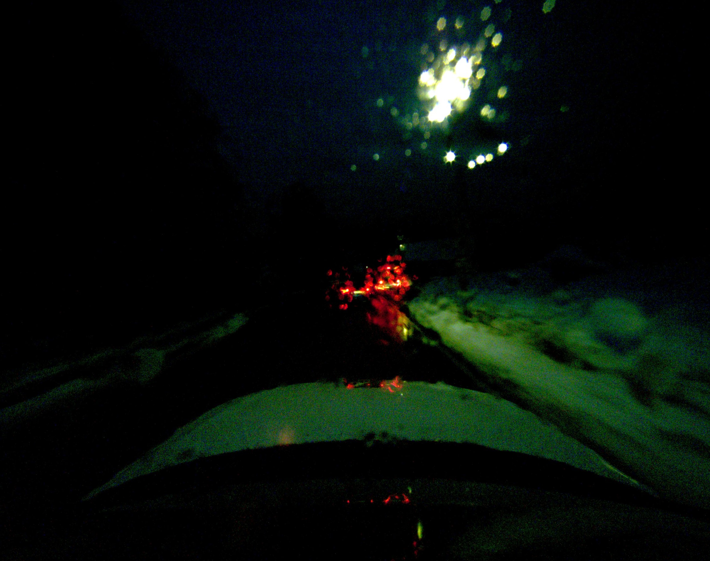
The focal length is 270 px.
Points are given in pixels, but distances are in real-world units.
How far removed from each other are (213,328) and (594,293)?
558 inches

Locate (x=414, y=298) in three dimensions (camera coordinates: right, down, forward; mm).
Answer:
(3618, 1255, 17565)

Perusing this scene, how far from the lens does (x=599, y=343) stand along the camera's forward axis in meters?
4.54

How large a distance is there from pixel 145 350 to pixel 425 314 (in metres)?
8.49

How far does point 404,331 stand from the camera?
25.4ft

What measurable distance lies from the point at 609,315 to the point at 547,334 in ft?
10.6

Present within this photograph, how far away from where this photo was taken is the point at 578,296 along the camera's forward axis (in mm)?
9671

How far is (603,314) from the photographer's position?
6.69m

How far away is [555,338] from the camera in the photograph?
507cm

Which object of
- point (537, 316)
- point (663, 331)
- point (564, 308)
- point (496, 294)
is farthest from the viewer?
point (496, 294)

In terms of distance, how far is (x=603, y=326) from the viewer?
5681 millimetres

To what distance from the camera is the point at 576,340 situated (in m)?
4.71

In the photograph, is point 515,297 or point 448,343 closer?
point 448,343

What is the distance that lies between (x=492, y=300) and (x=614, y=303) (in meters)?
3.81

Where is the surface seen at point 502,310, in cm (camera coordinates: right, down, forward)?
(454, 99, 844)

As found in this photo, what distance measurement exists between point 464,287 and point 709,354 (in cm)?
1390

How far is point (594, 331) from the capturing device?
16.5 ft

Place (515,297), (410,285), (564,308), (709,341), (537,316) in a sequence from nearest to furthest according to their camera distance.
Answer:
(709,341), (537,316), (564,308), (515,297), (410,285)

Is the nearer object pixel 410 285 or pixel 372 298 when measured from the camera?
pixel 372 298

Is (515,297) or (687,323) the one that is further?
(515,297)

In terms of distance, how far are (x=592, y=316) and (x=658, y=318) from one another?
1.11 meters

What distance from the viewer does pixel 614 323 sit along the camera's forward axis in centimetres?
581

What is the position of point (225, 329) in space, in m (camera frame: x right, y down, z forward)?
(-5.05, 1.85, 9.93)
